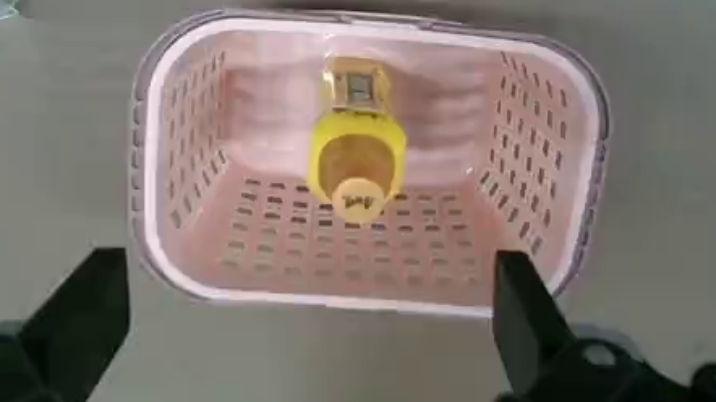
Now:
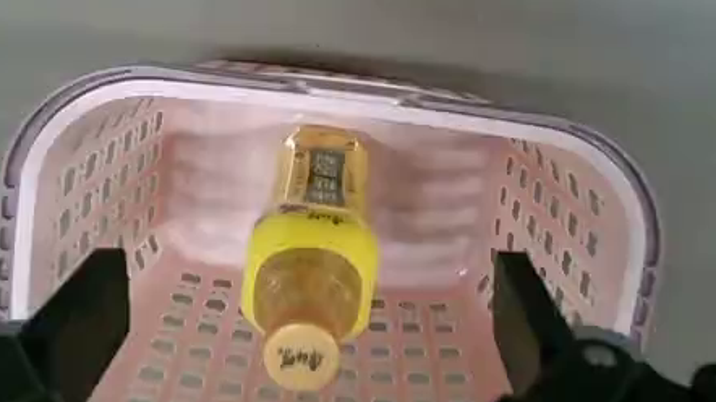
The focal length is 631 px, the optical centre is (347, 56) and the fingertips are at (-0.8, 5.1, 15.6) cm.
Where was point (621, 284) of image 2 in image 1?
[581, 152]
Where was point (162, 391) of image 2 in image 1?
[245, 254]
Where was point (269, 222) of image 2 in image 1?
[326, 119]
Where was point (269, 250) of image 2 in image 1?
[328, 137]
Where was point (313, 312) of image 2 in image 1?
[364, 173]
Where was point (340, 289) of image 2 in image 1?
[382, 160]
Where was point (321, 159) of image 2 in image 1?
[355, 80]
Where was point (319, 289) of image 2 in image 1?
[367, 159]
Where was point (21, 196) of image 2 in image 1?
[149, 106]
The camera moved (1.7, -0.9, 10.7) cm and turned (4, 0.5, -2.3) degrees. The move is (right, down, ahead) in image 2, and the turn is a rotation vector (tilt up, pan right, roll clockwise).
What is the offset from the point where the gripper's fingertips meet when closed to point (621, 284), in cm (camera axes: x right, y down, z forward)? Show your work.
Match in image 1: (581, 152)
Lens distortion: small
Without the rotation = (581, 152) rotated by (-4, -0.5, 2.3) degrees = (573, 207)
Shift in y = 207 − 284 = -77 px
Pixels from centre = 207 − 56 = 151 px
Depth = (focal length × move down − pixels from centre × move ahead) / shift = (631 × (-0.9) − 151 × 10.7) / (-77) = (-567.9 − 1615.7) / (-77) = -2183.6 / (-77) = 28.4 cm
Right of the camera ≈ 12.4 cm
Down from the camera ≈ 10.4 cm
Offset = (right, down, depth) − fingertips = (12.4, 10.4, 28.4) − (-0.8, 5.1, 15.6) = (13.2, 5.3, 12.8) cm
Is that point where the fingertips would close? no
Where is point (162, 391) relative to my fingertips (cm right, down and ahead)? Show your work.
Match in image 1: (245, 254)
Lens distortion: small
Without the rotation = (245, 254) rotated by (-4, -0.5, 2.3) degrees = (228, 299)
Shift in y = 299 − 391 = -92 px
Pixels from centre = 299 − 56 = 243 px
Depth = (focal length × move down − pixels from centre × move ahead) / shift = (631 × (-0.9) − 243 × 10.7) / (-92) = (-567.9 − 2600.1) / (-92) = -3168 / (-92) = 34.4 cm
Right of the camera ≈ -10.2 cm
Down from the camera ≈ 18.5 cm
Offset = (right, down, depth) − fingertips = (-10.2, 18.5, 34.4) − (-0.8, 5.1, 15.6) = (-9.4, 13.4, 18.8) cm
Is that point where the fingertips would close? no
